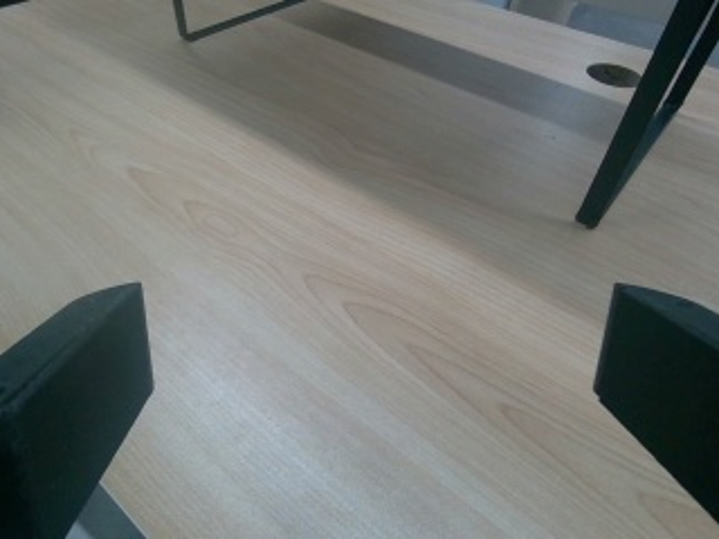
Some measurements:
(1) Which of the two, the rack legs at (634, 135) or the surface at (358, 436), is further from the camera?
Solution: The rack legs at (634, 135), it's more distant.
